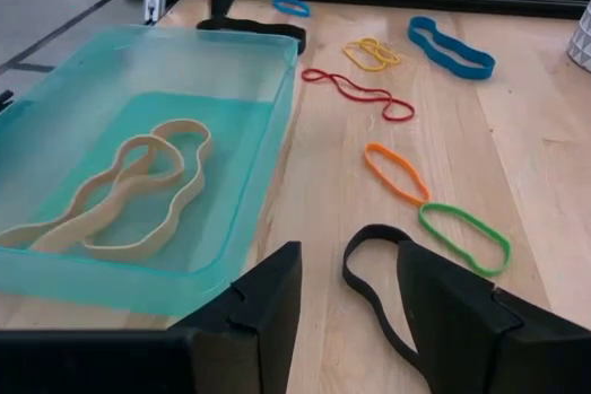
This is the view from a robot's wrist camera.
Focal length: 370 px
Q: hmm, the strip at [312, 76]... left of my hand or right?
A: Looks like left.
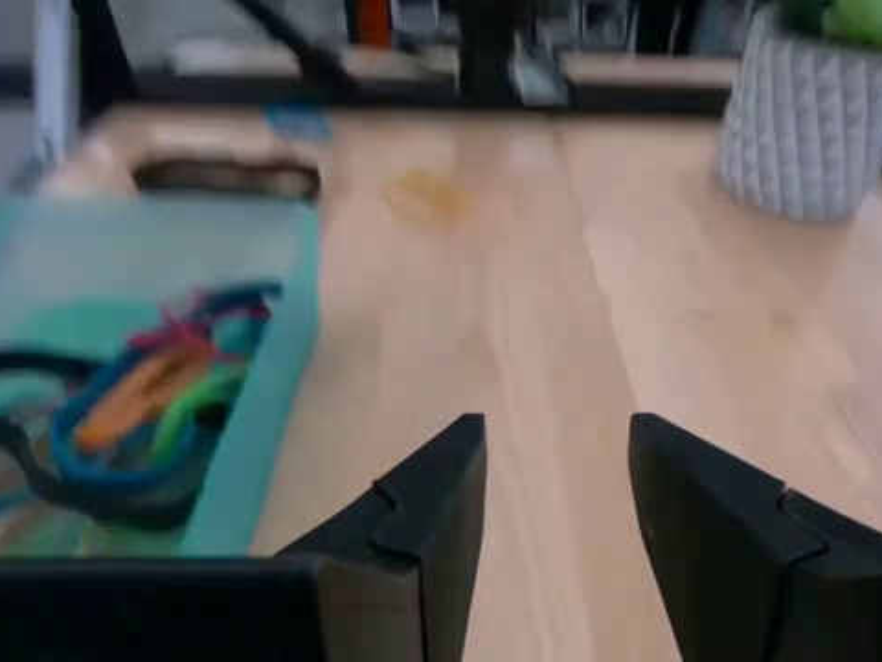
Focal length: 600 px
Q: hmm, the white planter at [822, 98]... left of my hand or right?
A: Looks like right.
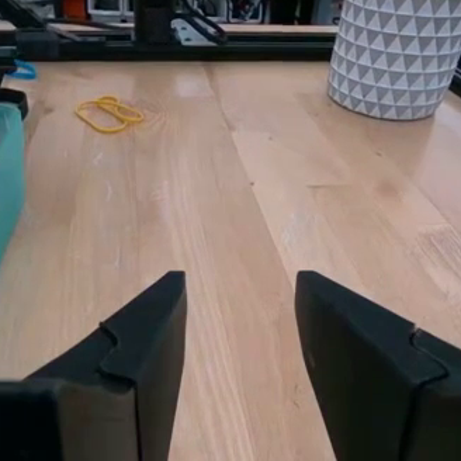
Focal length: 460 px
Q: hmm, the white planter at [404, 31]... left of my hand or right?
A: Looks like right.
